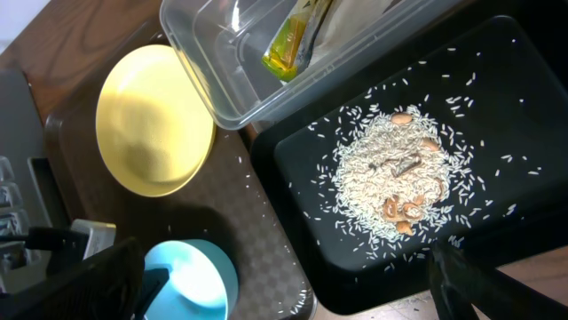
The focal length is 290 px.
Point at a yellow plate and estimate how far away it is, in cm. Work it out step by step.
Pixel: (154, 121)
Endpoints: (116, 66), (183, 185)
Size in pixels = √((183 − 116)² + (185 − 66)²) = 137 px
Real size ≈ 18.1 cm
Distance from the camera = focal length × real size / size in pixels = 290 × 18.1 / 137 = 38.3 cm
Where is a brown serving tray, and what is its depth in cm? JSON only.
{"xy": [217, 212], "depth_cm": 34.3}
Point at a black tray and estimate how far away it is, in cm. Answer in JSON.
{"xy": [353, 288], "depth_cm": 28.5}
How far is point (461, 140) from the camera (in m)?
0.251
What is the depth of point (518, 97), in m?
0.236
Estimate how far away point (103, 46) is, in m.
0.403
